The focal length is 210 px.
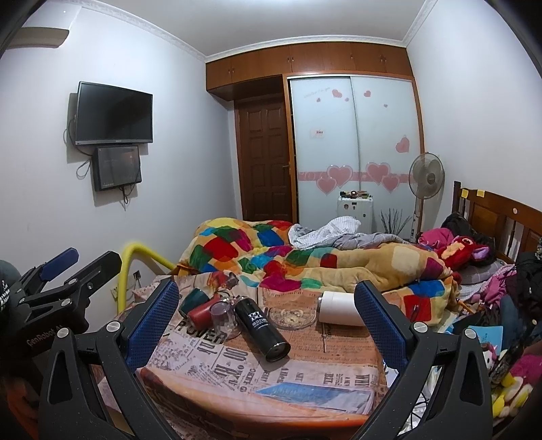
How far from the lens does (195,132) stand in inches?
84.99

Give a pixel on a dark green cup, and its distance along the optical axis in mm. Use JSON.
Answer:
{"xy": [193, 300], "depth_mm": 556}

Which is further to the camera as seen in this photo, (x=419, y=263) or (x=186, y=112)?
(x=186, y=112)

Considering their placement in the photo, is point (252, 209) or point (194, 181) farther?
point (252, 209)

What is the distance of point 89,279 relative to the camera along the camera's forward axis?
9.7 centimetres

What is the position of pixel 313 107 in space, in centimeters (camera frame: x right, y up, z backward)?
(54.1, 129.9, -202.8)

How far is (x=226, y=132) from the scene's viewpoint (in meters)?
2.88

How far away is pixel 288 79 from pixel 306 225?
5.727 ft

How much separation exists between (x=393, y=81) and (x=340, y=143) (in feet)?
3.49

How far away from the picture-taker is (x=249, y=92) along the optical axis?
8.179ft

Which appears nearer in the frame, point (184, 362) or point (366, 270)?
point (184, 362)

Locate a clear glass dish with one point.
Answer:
(295,316)

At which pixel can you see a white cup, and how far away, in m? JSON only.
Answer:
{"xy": [340, 308], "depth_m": 0.453}

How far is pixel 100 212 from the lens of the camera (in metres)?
1.10

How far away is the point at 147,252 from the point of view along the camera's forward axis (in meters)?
1.48

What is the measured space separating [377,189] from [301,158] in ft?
3.05

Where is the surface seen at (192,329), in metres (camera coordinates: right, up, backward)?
(-0.202, -0.300, -0.516)

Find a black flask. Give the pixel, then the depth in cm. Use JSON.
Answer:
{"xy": [263, 328], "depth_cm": 43.2}

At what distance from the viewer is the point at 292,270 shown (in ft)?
3.12

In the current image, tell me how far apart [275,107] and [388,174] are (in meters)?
1.79

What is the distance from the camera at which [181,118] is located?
187.8 cm
